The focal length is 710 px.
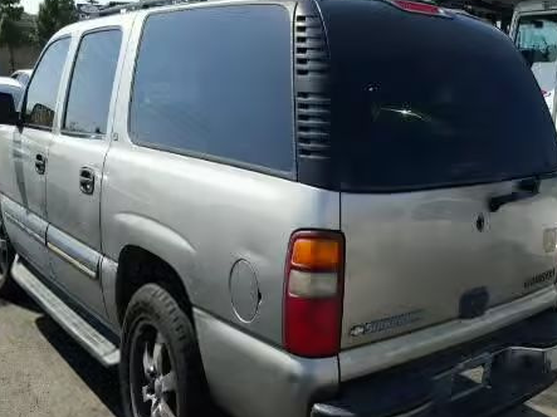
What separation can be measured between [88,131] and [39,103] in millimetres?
1025

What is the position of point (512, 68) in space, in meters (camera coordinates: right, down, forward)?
(1.06, -0.64, 3.22)

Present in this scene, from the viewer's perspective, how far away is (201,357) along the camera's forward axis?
8.86 feet

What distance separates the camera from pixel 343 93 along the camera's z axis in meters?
2.43

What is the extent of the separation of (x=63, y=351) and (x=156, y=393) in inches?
67.8

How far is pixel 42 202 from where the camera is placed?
13.9ft

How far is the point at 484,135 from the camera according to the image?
2.91m

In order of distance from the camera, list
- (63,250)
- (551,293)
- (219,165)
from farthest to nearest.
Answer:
(63,250), (551,293), (219,165)

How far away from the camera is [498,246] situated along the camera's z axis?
9.19 ft

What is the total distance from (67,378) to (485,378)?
255 centimetres

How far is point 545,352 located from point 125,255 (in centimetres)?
191

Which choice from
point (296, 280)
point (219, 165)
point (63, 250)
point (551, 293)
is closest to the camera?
point (296, 280)

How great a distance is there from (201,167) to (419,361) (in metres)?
1.11

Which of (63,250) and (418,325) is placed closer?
(418,325)

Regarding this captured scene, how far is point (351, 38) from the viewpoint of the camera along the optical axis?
101 inches

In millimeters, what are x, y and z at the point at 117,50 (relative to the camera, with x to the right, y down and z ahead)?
(-814, -797, 3629)

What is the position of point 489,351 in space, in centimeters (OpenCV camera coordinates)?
(85, 57, 279)

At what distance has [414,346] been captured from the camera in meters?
2.54

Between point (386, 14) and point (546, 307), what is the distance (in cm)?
150

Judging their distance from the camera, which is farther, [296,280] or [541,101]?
[541,101]

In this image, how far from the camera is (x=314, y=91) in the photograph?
7.90ft

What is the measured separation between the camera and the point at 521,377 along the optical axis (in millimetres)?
2900

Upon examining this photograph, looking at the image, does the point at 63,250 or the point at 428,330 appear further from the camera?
the point at 63,250
